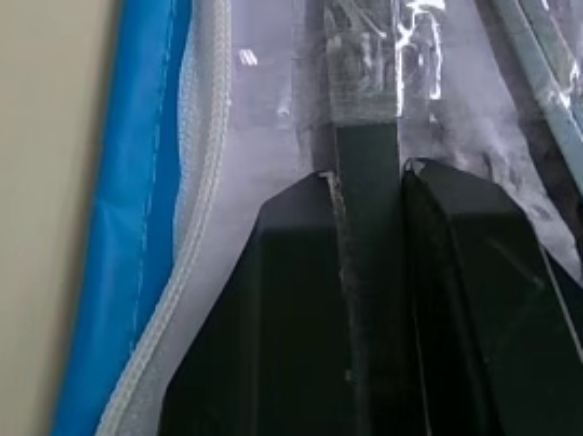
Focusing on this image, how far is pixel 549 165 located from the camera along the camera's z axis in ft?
0.343

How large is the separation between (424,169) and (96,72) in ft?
0.166

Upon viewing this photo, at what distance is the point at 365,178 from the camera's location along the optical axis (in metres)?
0.101

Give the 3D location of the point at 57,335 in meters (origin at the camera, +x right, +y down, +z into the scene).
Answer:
(-0.029, 0.014, 0.108)

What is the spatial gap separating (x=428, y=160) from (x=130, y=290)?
0.125 ft

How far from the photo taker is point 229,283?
0.076m

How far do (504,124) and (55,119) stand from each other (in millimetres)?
60

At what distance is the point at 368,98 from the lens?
0.350ft

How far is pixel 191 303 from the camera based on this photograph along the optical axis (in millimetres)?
100

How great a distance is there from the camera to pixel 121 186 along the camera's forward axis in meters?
0.106

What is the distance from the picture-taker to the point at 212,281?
0.331 feet

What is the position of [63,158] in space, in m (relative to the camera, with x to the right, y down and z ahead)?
(-0.031, -0.008, 0.115)

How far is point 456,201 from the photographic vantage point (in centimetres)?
8.5

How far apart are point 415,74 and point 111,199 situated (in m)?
0.041

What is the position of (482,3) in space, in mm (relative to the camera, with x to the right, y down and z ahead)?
(25, -28, 110)

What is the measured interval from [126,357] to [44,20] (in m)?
0.053

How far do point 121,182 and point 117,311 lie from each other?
0.016 m

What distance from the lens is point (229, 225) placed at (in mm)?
104
